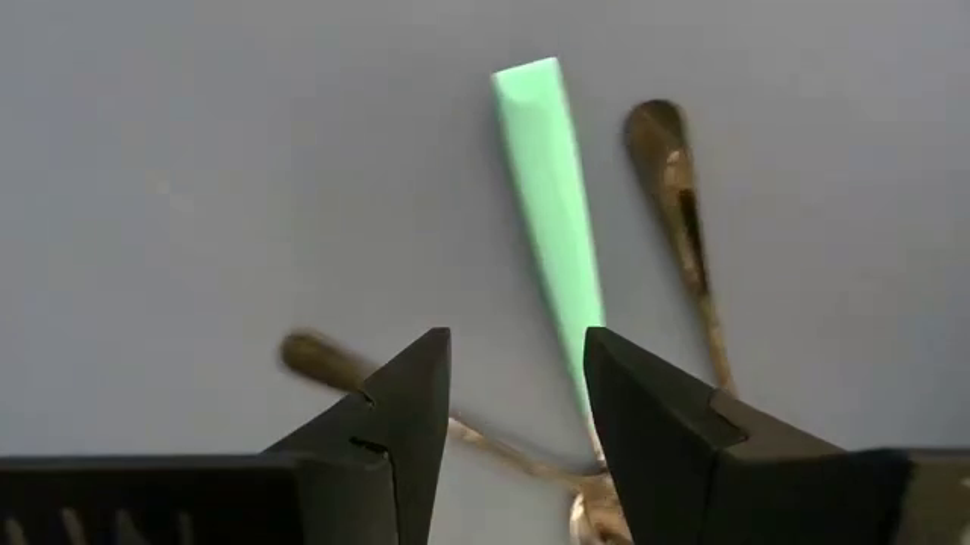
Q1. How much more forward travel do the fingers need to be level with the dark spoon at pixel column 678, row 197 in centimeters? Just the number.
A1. 6.2

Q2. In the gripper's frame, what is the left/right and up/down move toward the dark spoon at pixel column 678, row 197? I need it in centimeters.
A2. right by 5.2 and up by 2.3

